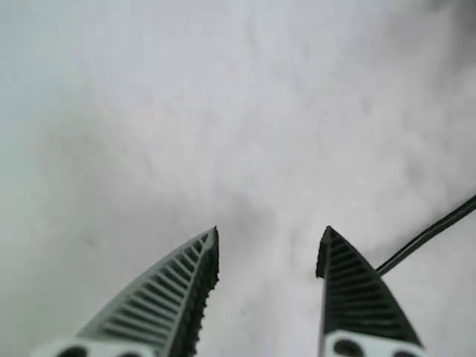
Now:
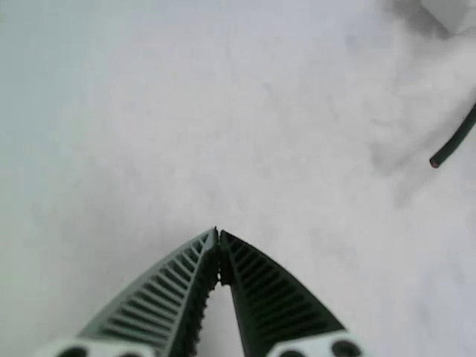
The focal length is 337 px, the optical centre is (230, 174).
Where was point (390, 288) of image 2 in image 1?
[404, 294]
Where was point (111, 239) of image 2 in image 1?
[132, 236]
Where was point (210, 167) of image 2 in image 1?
[232, 167]
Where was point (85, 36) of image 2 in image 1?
out of view
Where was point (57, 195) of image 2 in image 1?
[69, 187]
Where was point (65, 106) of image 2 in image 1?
[66, 84]
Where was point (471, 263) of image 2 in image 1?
out of view
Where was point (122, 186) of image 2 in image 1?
[138, 181]
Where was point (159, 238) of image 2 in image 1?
[181, 237]
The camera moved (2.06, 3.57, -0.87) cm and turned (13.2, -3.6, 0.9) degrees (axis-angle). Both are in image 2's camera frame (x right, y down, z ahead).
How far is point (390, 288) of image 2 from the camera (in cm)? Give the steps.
Match in image 1: (404, 294)
Lens distortion: small
With the camera's turn undone = (404, 294) rotated by (-13.2, 3.6, -0.9) degrees = (458, 395)
Shift in y = 395 - 288 = 107 px
Pixels from centre = 395 - 174 = 221 px
Depth = (focal length · move down - pixels from centre · move ahead) / shift = (337 · 3.57 - 221 · (-0.87)) / 107 = (1203.09 - (-192.27)) / 107 = 1395.36 / 107 = 13.0 cm
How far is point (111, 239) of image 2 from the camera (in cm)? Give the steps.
Match in image 1: (132, 236)
Lens distortion: small
With the camera's turn undone = (132, 236) rotated by (-13.2, 3.6, -0.9) degrees = (150, 321)
Shift in y = 321 - 239 = 82 px
Pixels from centre = 321 - 174 = 147 px
Depth = (focal length · move down - pixels from centre · move ahead) / shift = (337 · 3.57 - 147 · (-0.87)) / 82 = (1203.09 - (-127.89)) / 82 = 1330.98 / 82 = 16.2 cm
